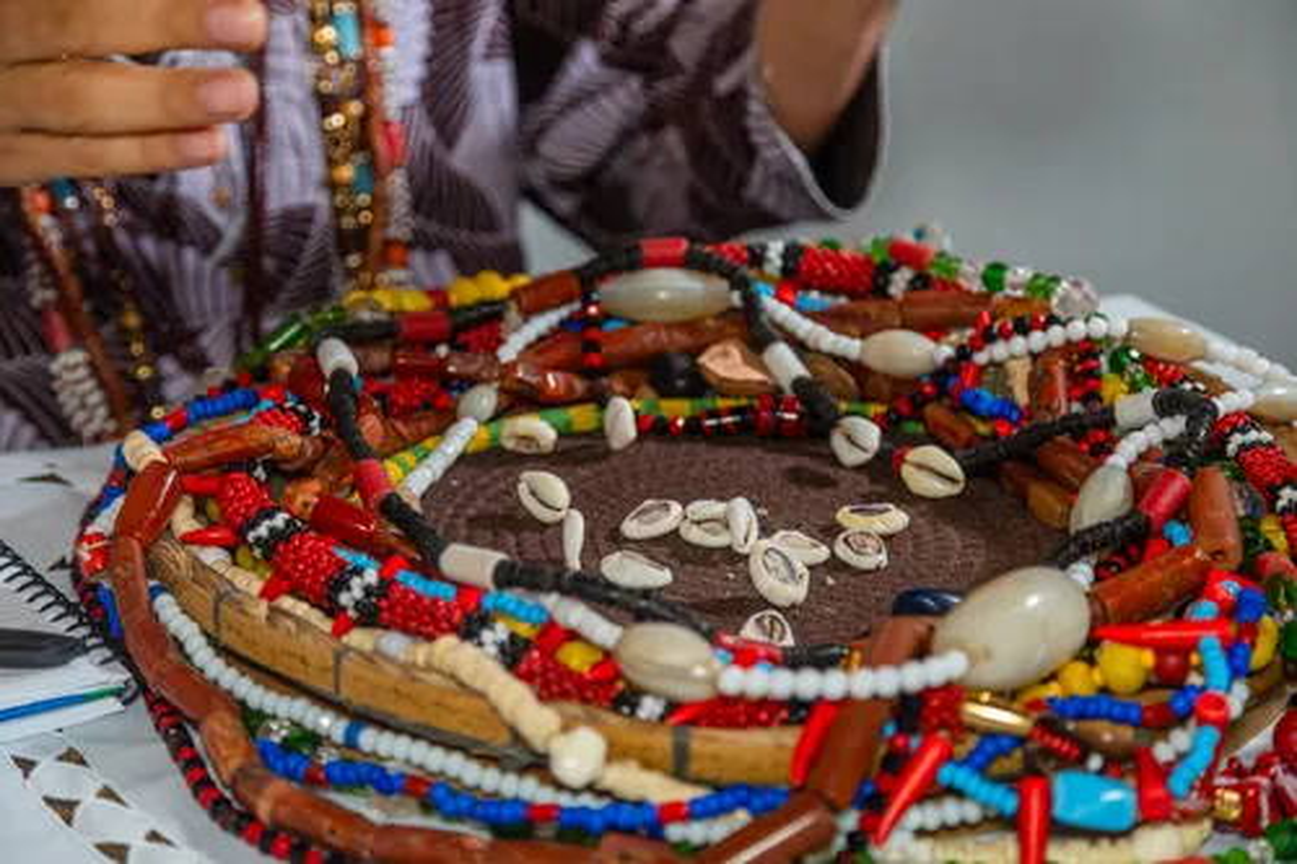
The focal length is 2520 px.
Is the spot at pixel column 574, row 304 at less than 0.41m from the camera? Answer: no
Find the depth of the shell near column 667, row 662. Answer: 0.640m
What's the depth of the brown bead near column 865, row 717 in this frame? Answer: 0.634m
What's the spatial distance between the large white oval bead near column 1015, row 629 and the shell near column 667, row 662? Answer: 0.089m
Depth of the large white oval bead near column 1015, row 629 from the viewer? Answer: 0.641m
I want to know how far the spot at pixel column 418, row 411 is from the camera. Answer: 0.862m
What depth would a depth sensor at the camera report for the spot at pixel column 172, row 110? Answer: 0.792m
